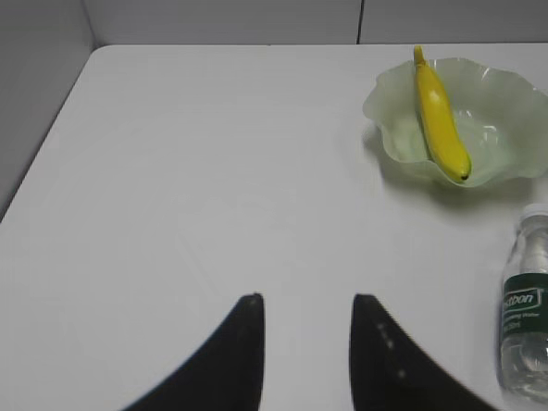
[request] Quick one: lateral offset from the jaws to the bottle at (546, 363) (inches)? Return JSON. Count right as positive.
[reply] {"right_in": 6.5}
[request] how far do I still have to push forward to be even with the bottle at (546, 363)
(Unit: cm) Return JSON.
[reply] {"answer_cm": 15.5}
